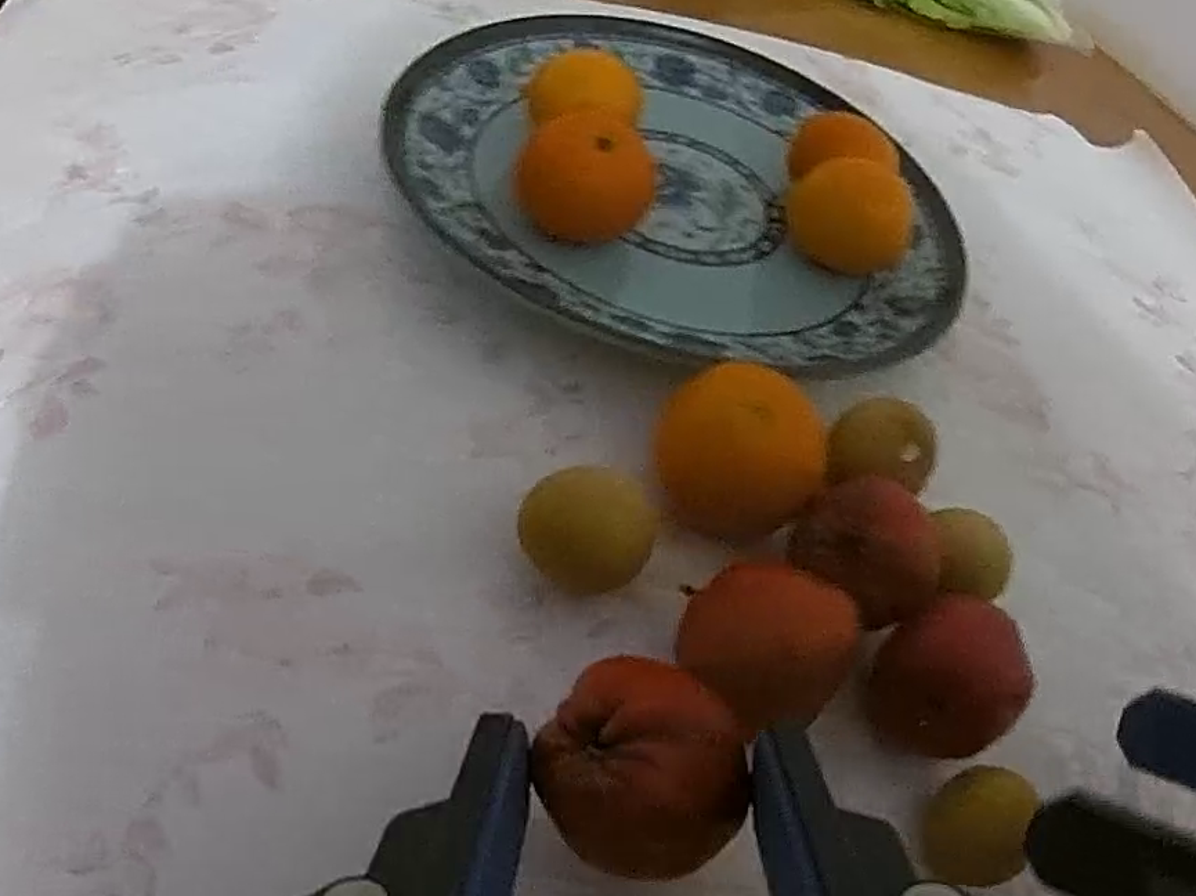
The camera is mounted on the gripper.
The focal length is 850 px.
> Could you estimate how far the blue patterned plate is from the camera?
Approx. 8 in.
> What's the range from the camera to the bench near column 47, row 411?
Approx. 6 in.
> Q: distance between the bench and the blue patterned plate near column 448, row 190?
Approx. 5 in.
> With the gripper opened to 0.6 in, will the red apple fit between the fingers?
No.
